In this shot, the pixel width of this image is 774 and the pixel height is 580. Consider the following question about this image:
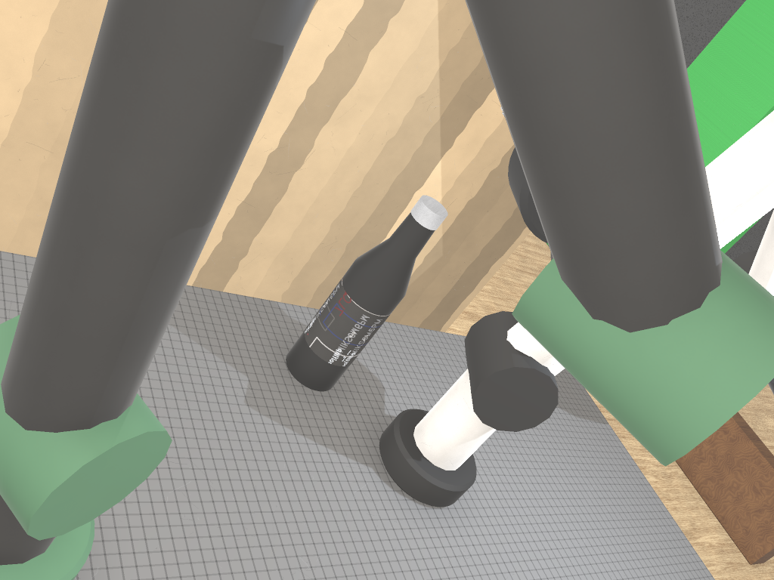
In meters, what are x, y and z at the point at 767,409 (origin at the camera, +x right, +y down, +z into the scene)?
(1.763, 0.555, 3.583)

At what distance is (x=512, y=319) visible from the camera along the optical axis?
73.5 centimetres

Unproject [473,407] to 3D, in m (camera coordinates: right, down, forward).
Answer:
(0.079, 0.107, 0.702)

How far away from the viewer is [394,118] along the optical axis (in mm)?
1030

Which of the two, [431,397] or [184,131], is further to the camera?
[431,397]

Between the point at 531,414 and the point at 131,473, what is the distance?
38.5 cm

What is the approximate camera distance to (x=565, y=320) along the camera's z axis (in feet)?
1.092

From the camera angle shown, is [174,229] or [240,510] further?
[240,510]

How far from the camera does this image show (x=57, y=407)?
14.87 inches

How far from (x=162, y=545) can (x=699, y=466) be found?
2.363 meters

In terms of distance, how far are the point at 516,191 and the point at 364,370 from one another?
0.426 metres

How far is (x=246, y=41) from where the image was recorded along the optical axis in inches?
10.24

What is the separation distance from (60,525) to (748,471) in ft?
8.045

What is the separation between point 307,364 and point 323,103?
362mm

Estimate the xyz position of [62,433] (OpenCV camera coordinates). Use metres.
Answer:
(-0.164, 0.072, 0.390)

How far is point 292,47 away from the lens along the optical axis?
28.5 centimetres

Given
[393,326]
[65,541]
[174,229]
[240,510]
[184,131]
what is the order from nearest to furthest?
1. [184,131]
2. [174,229]
3. [65,541]
4. [240,510]
5. [393,326]

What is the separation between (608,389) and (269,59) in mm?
194

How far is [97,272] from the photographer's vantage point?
12.68 inches

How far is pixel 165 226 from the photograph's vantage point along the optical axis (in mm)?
310

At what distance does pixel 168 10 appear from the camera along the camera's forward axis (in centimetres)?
25.1

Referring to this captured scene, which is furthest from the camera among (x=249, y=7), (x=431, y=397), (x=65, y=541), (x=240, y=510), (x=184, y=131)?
(x=431, y=397)

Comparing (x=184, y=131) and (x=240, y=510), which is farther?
(x=240, y=510)
